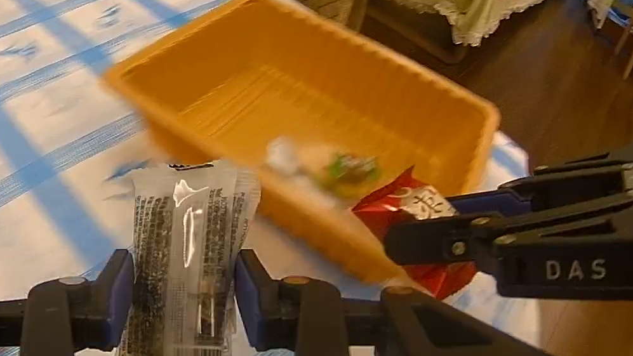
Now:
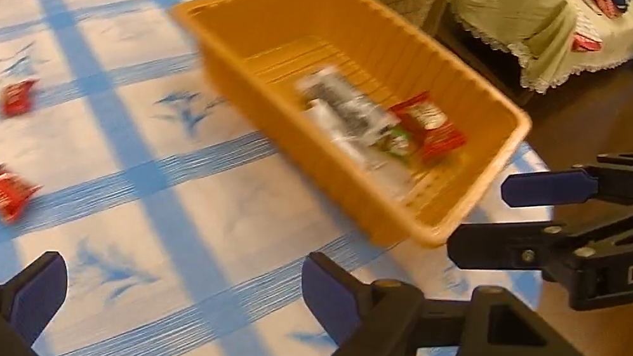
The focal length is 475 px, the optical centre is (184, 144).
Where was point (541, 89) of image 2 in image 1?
[475, 42]
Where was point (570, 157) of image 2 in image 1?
[518, 99]
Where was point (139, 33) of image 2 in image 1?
[70, 102]
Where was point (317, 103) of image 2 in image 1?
[272, 146]
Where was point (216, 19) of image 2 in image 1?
[151, 76]
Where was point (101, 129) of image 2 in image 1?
[55, 225]
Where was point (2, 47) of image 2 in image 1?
out of view
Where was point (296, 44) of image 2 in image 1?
[237, 77]
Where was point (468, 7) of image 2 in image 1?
out of view
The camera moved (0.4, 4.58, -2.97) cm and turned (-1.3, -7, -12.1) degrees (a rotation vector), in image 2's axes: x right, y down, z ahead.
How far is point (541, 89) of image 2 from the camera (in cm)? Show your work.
Match in image 1: (475, 42)
Lens distortion: too large to triangulate
Estimated depth ≈ 150.8 cm
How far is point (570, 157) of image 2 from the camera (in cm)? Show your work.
Match in image 1: (518, 99)
Lens distortion: too large to triangulate
Estimated depth ≈ 156.6 cm
